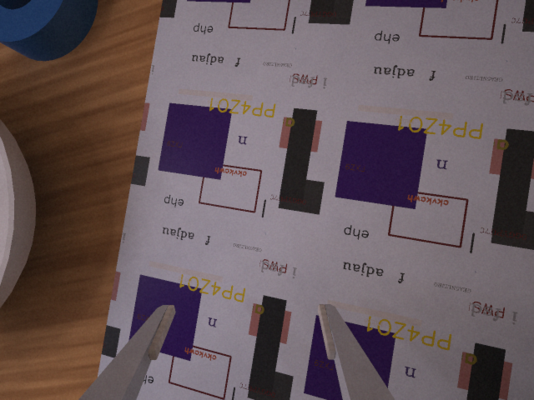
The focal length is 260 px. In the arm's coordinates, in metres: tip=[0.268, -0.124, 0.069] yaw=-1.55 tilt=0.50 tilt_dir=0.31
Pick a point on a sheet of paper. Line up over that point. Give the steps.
Sheet of paper: pixel (334, 198)
Where the gripper would land: (261, 285)
Offset right in the image ≈ 0.037 m
Offset up in the image ≈ 0.043 m
Image right, in the arm's axes = (cos(yaw), sin(yaw)) = (cos(-1.55), sin(-1.55)) = (0.021, -1.000)
Image up, in the arm's axes = (-sin(yaw), cos(yaw)) = (1.000, 0.021)
Move = offset right × image right + offset up × image up = 0.037 × (0.021, -1.000) + 0.043 × (1.000, 0.021) = (0.044, -0.036) m
Goal = tip + move = (0.268, -0.124) + (0.044, -0.036) = (0.312, -0.160) m
Distance to move = √(0.044² + (-0.036)²) = 0.057 m
Lined up before moving (within 0.02 m)? 0.057 ≥ 0.02, so no
